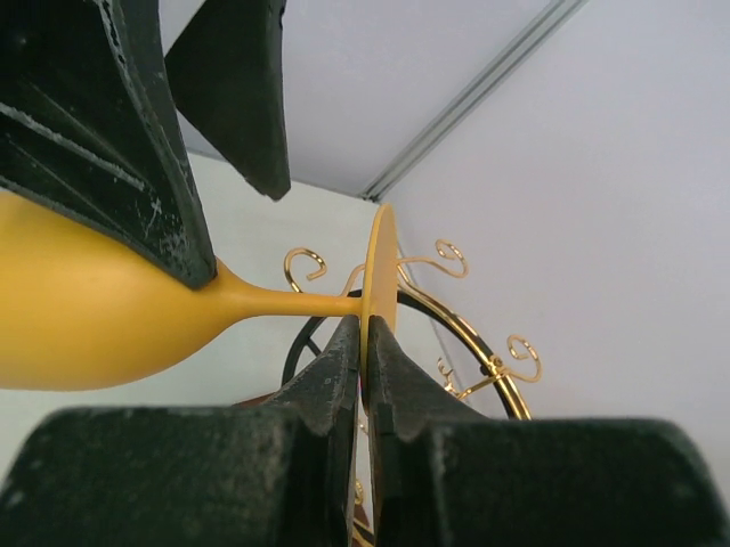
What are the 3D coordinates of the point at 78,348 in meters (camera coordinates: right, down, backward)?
(-0.094, 0.024, -0.142)

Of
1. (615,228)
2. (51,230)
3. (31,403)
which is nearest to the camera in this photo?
(51,230)

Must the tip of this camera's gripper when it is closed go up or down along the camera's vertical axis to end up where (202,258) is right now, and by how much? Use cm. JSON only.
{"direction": "up", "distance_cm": 2.2}

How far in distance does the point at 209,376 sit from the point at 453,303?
506 millimetres

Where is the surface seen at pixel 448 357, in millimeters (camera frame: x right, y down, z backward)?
(152, 159, -843)

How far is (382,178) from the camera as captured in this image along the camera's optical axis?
3.284ft

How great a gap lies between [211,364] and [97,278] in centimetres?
39.7

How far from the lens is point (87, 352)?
14.4 cm

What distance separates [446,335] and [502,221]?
0.795ft

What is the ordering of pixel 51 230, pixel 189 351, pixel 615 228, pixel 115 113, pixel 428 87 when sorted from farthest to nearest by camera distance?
pixel 428 87 > pixel 615 228 > pixel 189 351 > pixel 51 230 > pixel 115 113

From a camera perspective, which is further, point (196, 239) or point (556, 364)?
point (556, 364)

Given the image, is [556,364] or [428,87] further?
[428,87]

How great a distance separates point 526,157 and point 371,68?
0.309 meters

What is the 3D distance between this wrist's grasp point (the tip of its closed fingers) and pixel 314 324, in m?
0.317

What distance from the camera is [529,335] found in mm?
754

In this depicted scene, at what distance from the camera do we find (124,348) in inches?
5.81

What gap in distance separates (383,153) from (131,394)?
677 mm

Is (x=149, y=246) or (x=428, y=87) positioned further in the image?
(x=428, y=87)

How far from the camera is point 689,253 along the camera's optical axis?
0.602 m

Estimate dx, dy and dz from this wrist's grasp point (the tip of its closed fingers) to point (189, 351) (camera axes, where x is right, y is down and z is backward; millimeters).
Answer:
(-64, 12, -15)

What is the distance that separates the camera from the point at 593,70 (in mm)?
707

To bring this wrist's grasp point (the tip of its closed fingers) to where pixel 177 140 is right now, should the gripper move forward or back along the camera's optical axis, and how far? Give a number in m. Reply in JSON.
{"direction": "back", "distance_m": 0.024}

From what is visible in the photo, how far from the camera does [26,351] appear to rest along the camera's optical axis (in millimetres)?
139

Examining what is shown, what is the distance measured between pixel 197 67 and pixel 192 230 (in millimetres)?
97

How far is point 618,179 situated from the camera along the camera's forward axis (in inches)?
26.45

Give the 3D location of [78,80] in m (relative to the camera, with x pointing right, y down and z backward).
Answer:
(-0.074, -0.049, -0.113)

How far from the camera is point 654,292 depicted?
62.9cm
